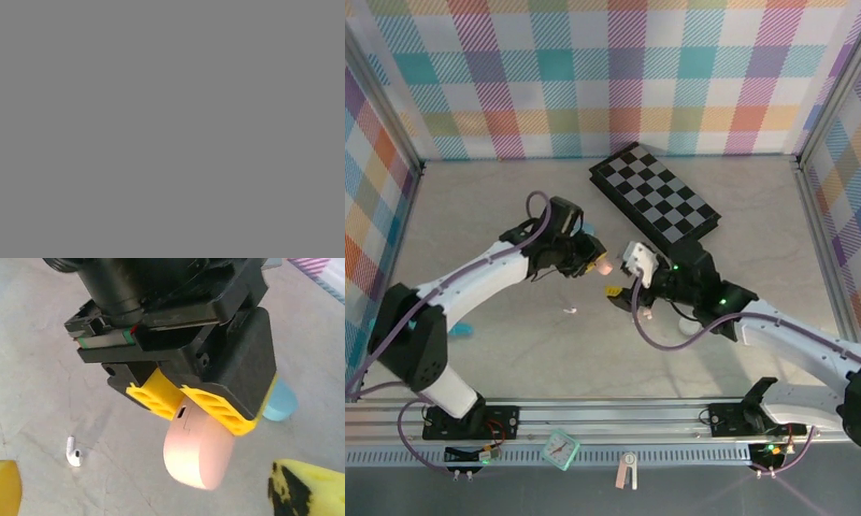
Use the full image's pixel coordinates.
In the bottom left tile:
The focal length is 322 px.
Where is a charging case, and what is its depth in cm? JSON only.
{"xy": [196, 452], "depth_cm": 15.4}
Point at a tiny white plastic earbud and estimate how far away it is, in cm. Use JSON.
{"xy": [72, 452], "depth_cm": 29.6}
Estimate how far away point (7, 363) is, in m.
0.37
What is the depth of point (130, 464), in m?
0.31
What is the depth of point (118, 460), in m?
0.31
